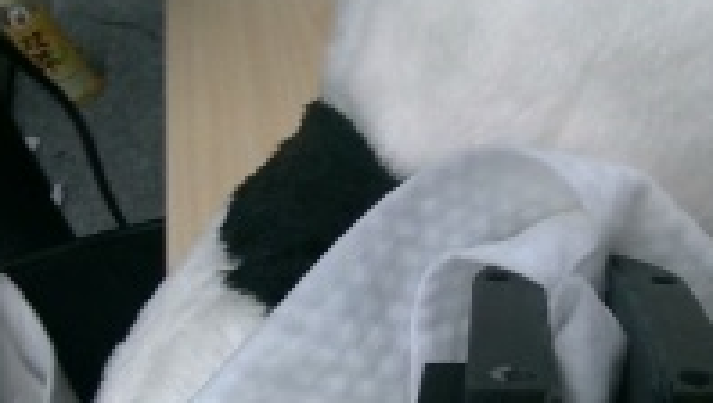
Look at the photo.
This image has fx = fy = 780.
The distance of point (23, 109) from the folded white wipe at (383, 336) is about 135 centimeters.
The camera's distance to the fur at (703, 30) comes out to 12 centimeters.
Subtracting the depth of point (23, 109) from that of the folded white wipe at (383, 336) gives -123 centimeters.
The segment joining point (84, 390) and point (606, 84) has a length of 33 centimeters.
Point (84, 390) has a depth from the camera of 39 centimeters.
